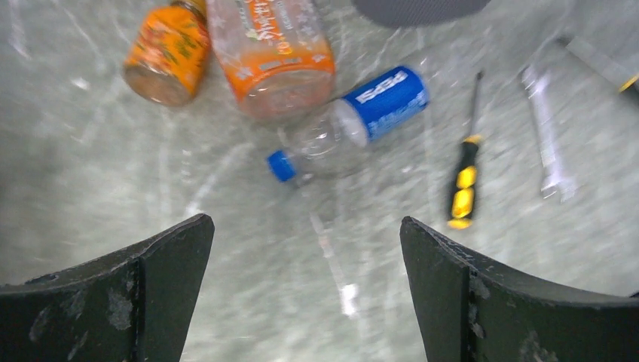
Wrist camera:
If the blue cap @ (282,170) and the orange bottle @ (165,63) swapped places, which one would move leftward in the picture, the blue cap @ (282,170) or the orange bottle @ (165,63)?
the blue cap
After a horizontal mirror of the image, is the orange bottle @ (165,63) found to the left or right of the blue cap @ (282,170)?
right
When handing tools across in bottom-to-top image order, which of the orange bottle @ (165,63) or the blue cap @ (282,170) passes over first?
the blue cap
